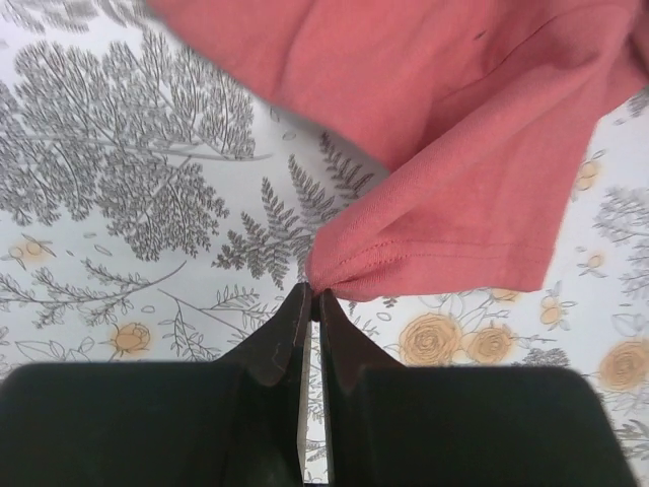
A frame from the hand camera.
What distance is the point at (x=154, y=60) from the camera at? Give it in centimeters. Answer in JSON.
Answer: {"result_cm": 17.9}
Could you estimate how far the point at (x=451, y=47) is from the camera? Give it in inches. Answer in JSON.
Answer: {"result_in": 7.4}
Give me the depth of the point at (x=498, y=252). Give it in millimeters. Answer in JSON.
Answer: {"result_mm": 224}
